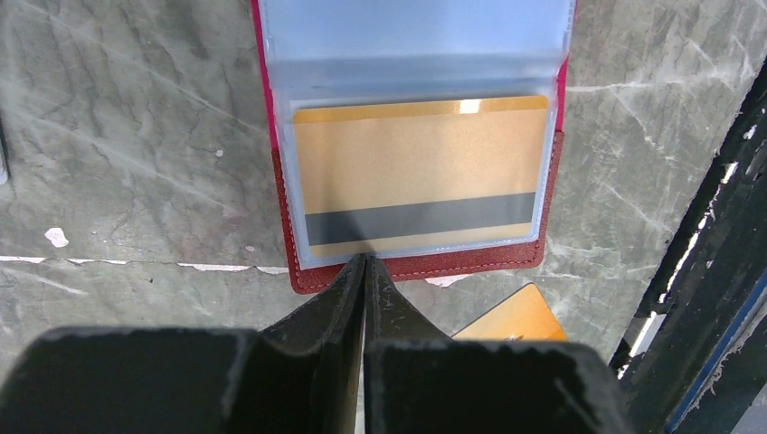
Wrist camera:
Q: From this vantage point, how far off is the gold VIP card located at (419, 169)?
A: 0.134 metres
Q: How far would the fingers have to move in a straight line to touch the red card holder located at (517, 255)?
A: 0.064 metres
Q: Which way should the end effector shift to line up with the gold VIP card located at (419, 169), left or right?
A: right
